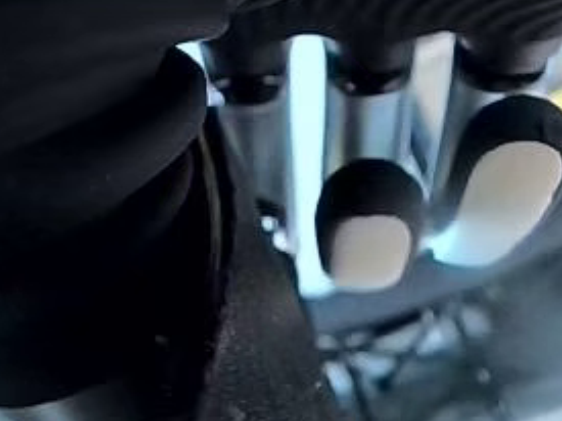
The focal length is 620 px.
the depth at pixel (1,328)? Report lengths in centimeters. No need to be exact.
7 cm

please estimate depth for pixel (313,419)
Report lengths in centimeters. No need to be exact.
8 cm

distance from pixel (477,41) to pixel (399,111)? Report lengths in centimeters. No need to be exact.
2 cm

